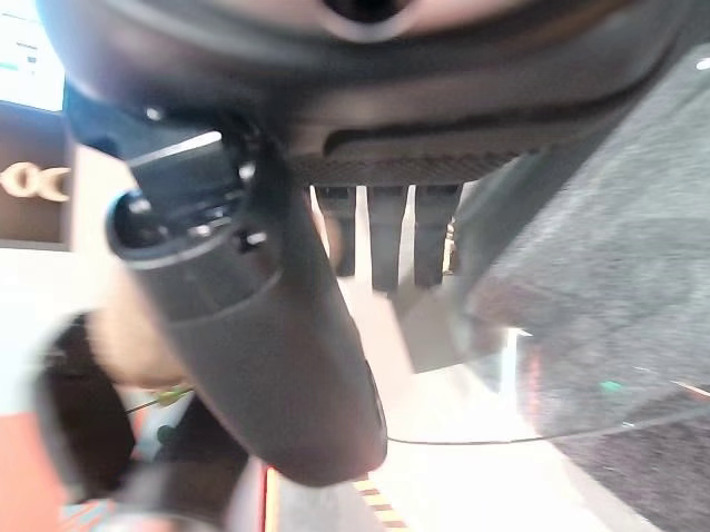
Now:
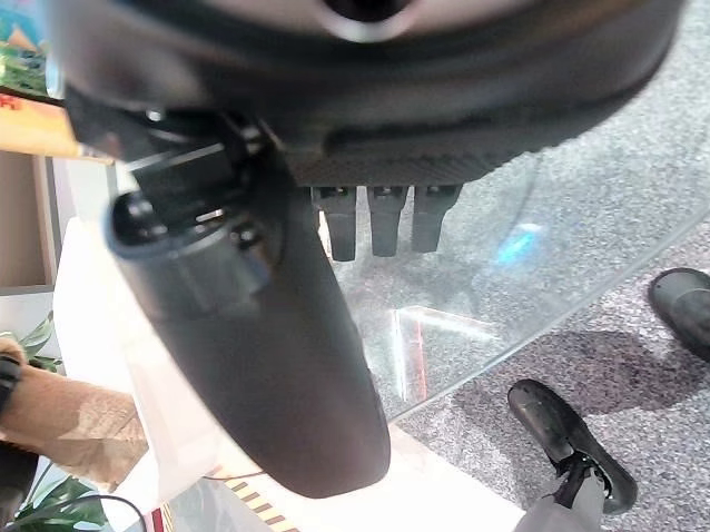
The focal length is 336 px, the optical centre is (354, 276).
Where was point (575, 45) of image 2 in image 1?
on the gripper
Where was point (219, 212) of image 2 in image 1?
moved
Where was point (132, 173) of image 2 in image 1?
on the gripper
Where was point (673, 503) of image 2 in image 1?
out of view
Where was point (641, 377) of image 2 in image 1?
out of view
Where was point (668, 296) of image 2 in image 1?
out of view
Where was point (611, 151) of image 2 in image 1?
out of view
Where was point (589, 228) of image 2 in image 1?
out of view
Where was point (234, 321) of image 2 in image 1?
on the gripper
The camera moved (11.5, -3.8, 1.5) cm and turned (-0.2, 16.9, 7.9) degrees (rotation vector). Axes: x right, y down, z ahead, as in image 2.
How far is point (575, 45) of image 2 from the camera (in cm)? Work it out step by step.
In image 1: it moves with the camera, so can't triangulate
Estimated depth ≈ 4.5 cm
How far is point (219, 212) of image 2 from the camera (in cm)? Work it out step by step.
In image 1: it moved, so can't triangulate
Estimated depth ≈ 5.7 cm
